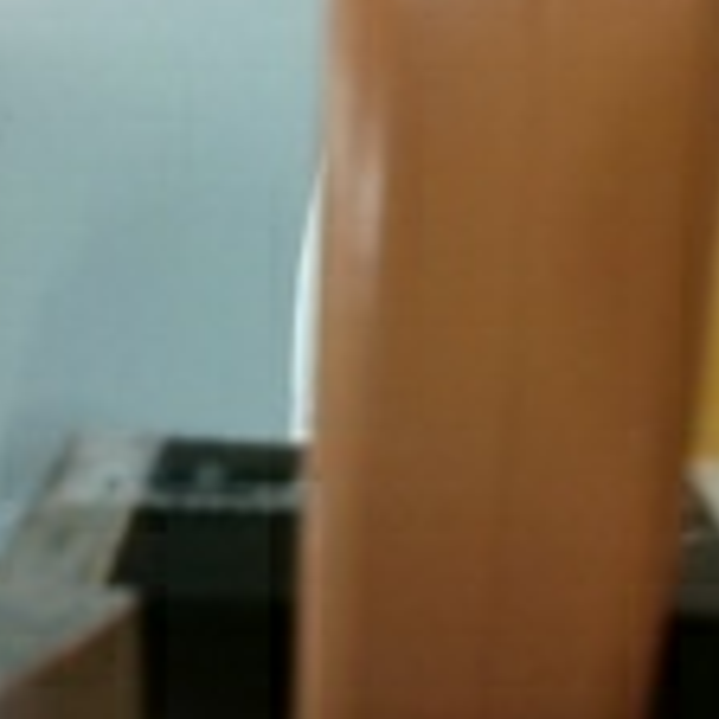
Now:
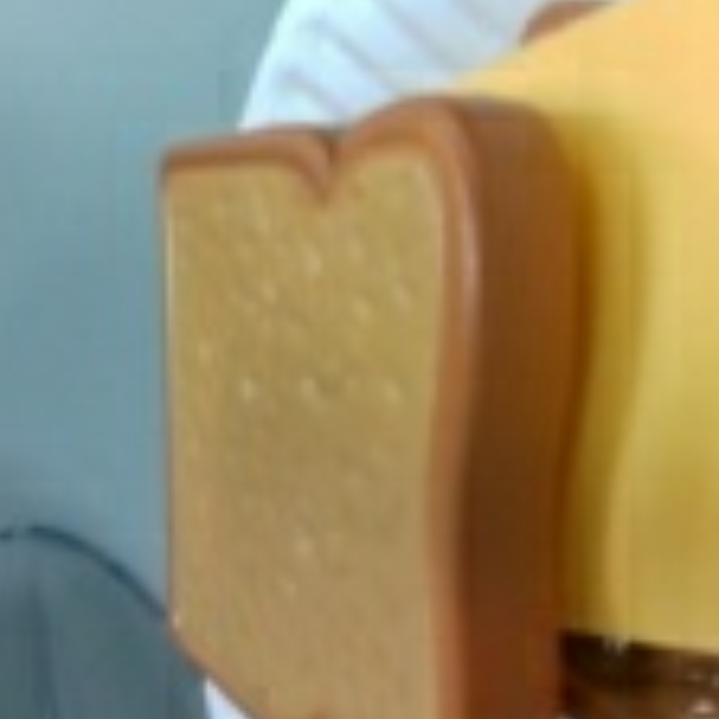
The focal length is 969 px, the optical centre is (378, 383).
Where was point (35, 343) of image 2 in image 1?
[107, 286]
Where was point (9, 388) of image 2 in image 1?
[80, 332]
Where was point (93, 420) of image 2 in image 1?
[171, 363]
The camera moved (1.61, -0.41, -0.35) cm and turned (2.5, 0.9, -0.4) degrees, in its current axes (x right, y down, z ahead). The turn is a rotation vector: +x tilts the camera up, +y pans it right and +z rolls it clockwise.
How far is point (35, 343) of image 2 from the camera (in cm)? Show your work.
In image 1: (107, 286)
Lens distortion: small
Without the rotation = (107, 286) rotated by (-2.5, -0.9, 0.4) degrees = (92, 326)
Disparity in x = 92 - 35 = 57 px
Pixels from centre = 92 - 378 = -286 px
Depth = (focal length · move right - pixels from centre · move ahead) / disparity = (969 · 1.61 - (-286) · (-0.35)) / 57 = (1560.09 - 100.1) / 57 = 1459.99 / 57 = 25.6 cm
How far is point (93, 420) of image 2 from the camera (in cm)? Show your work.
In image 1: (171, 363)
Lens distortion: small
Without the rotation = (171, 363) rotated by (-2.5, -0.9, 0.4) degrees = (155, 404)
Disparity in x = 155 - 93 = 62 px
Pixels from centre = 155 - 378 = -223 px
Depth = (focal length · move right - pixels from centre · move ahead) / disparity = (969 · 1.61 - (-223) · (-0.35)) / 62 = (1560.09 - 78.05) / 62 = 1482.04 / 62 = 23.9 cm
